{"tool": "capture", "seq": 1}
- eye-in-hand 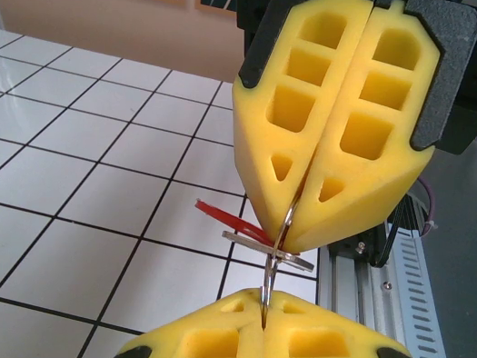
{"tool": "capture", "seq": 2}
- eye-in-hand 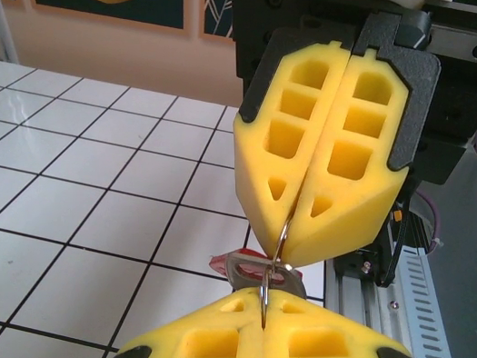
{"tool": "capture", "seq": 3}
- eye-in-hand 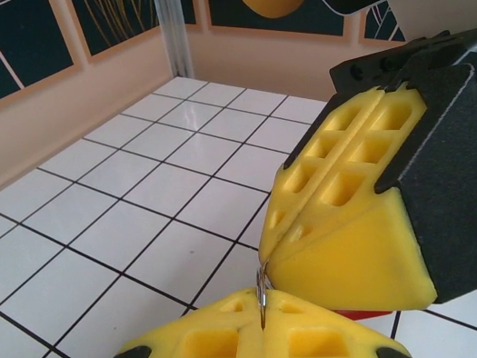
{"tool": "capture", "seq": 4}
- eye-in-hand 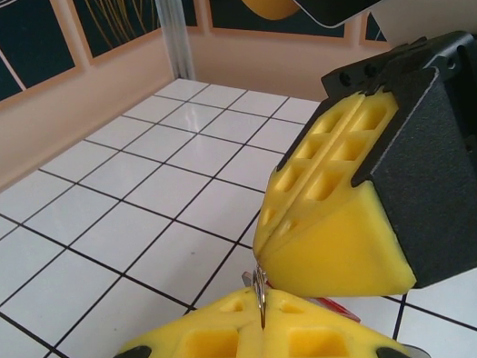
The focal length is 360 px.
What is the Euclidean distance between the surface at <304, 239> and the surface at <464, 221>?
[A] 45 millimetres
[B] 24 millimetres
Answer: [A]
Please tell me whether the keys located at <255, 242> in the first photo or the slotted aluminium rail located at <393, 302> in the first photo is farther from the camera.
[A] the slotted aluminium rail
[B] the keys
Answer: [A]
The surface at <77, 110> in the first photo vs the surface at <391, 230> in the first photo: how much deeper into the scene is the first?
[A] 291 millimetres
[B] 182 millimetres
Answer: [B]
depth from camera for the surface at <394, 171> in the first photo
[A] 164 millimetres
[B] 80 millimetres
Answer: [B]
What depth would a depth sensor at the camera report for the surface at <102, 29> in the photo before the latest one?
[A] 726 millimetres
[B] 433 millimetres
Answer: [A]
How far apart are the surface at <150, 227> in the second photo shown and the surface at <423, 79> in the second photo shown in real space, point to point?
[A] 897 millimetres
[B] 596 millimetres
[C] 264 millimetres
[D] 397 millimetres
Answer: [D]
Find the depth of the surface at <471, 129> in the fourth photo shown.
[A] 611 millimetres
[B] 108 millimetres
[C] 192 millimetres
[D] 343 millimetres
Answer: [B]
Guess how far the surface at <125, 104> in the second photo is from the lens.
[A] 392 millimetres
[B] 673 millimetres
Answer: [B]
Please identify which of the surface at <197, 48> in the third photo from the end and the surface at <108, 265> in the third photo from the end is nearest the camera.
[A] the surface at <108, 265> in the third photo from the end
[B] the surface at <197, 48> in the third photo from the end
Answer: [A]
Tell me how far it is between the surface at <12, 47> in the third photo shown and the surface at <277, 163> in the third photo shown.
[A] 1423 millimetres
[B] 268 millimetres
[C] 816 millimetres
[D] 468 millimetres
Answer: [D]
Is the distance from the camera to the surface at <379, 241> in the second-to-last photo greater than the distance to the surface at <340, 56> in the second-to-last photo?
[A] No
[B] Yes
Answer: [A]
